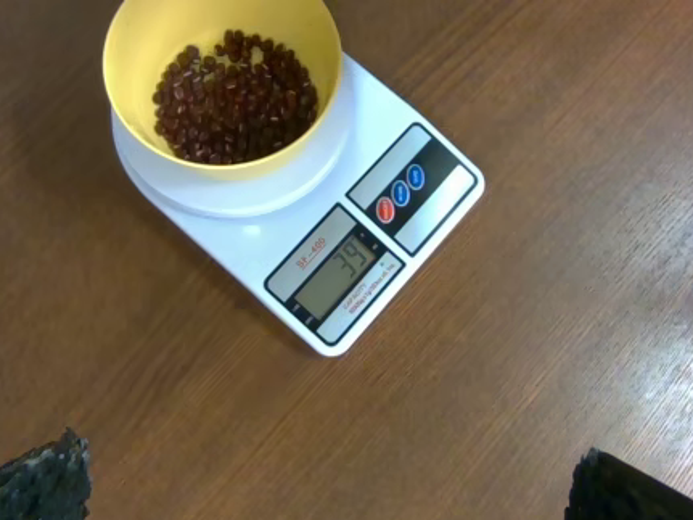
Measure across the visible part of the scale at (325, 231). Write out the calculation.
Physical span ≈ 15.1 cm
Opposite edges: (211, 254), (372, 77)
Span in pixels = √((372 − 211)² + (254 − 77)²) = 239 px
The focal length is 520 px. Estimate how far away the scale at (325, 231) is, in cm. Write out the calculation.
Depth = focal length × physical span ÷ span in pixels = 520 × 15.1 ÷ 239 = 32.9 cm
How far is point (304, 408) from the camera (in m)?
0.31
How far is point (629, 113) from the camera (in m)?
0.36
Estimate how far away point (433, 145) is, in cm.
32.7
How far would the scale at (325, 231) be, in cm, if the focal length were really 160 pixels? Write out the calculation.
Depth = focal length × physical span ÷ span in pixels = 160 × 15.1 ÷ 239 = 10.1 cm
